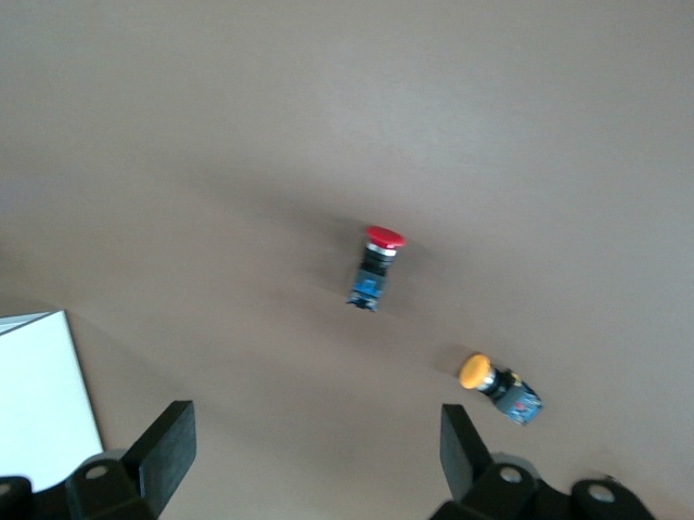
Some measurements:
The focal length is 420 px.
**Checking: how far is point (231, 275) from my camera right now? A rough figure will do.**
0.45 m

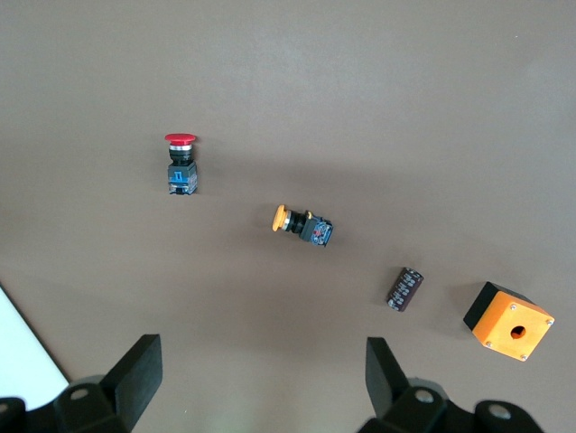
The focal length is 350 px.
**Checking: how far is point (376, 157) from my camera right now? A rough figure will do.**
0.48 m

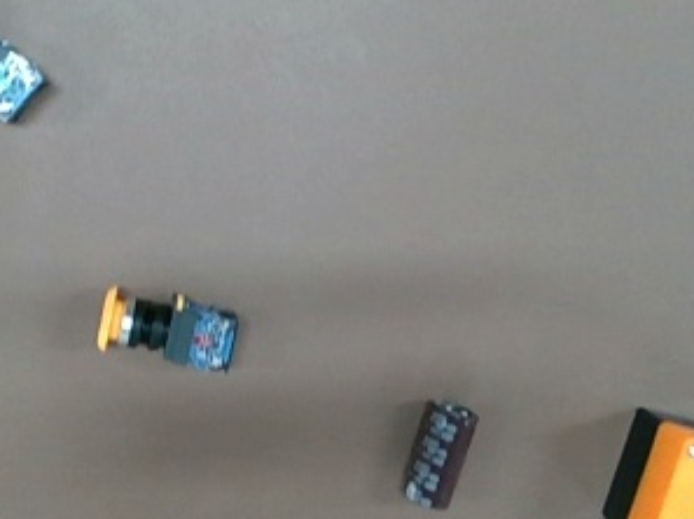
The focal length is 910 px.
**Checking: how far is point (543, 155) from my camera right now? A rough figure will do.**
0.57 m

